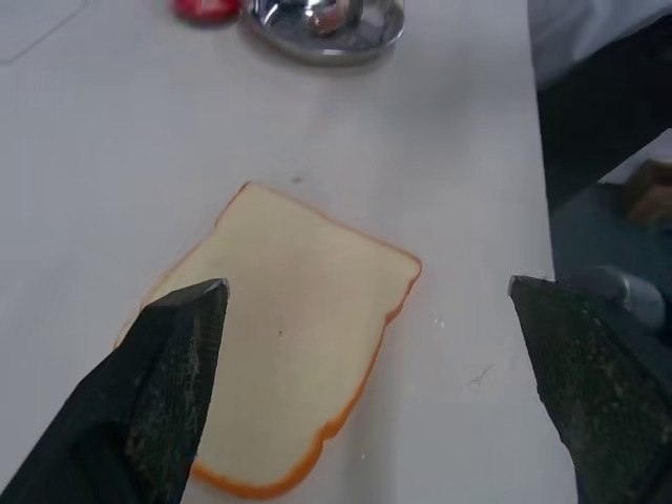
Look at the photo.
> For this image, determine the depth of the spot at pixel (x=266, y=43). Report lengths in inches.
13.6
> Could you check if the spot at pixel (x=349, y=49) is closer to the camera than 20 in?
Yes
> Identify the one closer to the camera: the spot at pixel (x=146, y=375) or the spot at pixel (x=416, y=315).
spot at pixel (x=146, y=375)
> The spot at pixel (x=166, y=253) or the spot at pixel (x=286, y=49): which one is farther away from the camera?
spot at pixel (x=286, y=49)
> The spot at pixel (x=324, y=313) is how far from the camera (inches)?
7.7
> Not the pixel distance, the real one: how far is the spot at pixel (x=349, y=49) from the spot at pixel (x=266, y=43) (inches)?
2.8
